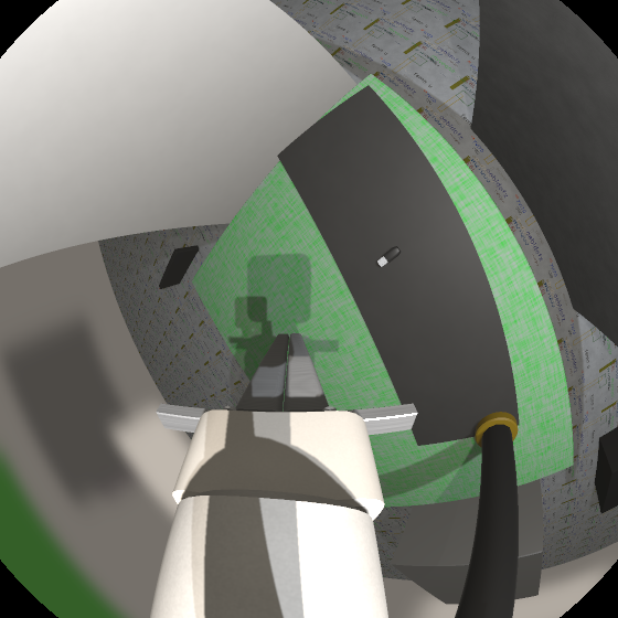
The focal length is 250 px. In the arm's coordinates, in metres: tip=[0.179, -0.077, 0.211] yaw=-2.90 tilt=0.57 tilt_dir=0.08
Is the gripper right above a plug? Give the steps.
Plug: pixel (390, 256)
Spot straight below the gripper: (395, 265)
Offset right in the image ~ -0.009 m
Offset up in the image ~ 0.015 m
Image right, in the arm's axes = (cos(yaw), sin(yaw)) = (cos(-2.90), sin(-2.90)) = (-0.971, -0.239)
Image up, in the arm's axes = (-sin(yaw), cos(yaw)) = (0.239, -0.971)
Move = offset right * image right + offset up * image up = -0.009 * (-0.971, -0.239) + 0.015 * (0.239, -0.971) = (0.012, -0.012) m
Goal = tip + move = (0.179, -0.077) + (0.012, -0.012) = (0.191, -0.089) m
Distance to move = sqrt(0.012**2 + (-0.012)**2) = 0.017 m
Lined up (within 0.02 m)? 0.017 < 0.02, so yes
